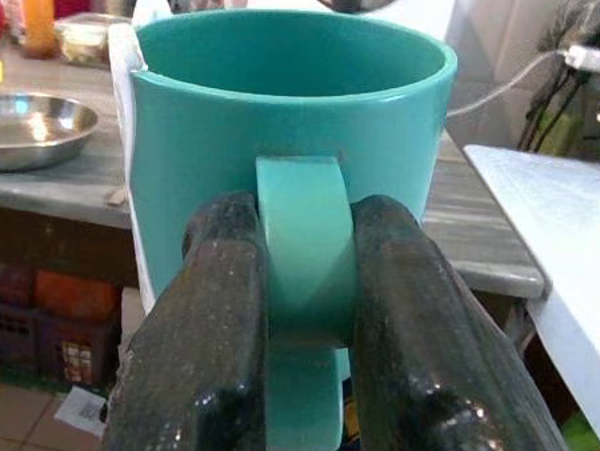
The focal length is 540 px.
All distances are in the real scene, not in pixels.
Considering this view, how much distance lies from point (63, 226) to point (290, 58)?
35.6 cm

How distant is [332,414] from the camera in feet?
0.339

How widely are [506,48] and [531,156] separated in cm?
40.8

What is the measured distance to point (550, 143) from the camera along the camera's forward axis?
0.926m

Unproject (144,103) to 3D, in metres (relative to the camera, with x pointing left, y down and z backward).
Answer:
(0.030, -0.024, -0.102)

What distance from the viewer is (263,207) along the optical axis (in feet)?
0.281

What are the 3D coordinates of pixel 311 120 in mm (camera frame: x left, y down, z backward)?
(-2, -18, -94)

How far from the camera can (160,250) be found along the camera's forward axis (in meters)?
0.126

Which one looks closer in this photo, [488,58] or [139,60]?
[139,60]

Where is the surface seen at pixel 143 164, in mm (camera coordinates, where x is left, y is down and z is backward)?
(34, -13, -113)

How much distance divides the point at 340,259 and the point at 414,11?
78.6cm

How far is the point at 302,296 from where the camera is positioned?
0.081 meters

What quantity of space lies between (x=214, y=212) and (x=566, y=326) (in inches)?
14.53

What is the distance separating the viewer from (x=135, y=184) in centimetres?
12.1

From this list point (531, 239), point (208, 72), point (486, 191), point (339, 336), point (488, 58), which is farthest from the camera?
point (488, 58)

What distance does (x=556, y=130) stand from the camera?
2.989 feet

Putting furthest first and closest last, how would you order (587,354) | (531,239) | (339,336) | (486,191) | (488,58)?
(488,58) → (486,191) → (531,239) → (587,354) → (339,336)

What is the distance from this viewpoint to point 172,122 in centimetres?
9.9

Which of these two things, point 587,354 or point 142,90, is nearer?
point 142,90

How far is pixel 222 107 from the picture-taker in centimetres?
9.3

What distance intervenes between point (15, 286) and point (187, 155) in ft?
3.724

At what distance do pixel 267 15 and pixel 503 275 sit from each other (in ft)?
1.045
